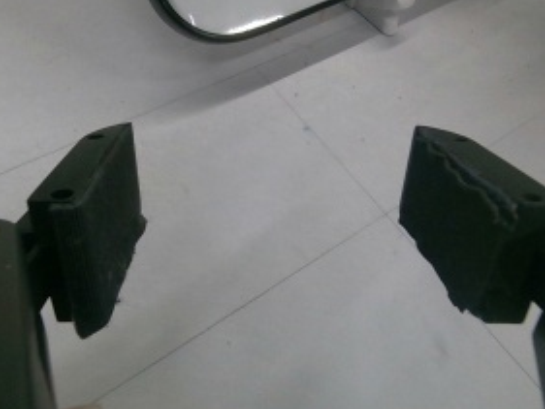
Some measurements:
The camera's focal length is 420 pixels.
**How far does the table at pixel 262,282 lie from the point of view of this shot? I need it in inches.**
Approximately 5.9 in.

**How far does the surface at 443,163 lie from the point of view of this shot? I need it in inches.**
Approximately 3.8 in.

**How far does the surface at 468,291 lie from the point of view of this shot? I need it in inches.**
Approximately 3.6 in.

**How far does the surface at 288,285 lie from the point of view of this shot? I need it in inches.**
Approximately 5.9 in.

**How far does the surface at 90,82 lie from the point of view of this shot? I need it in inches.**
Approximately 7.2 in.

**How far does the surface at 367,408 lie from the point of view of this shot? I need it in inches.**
Approximately 5.2 in.

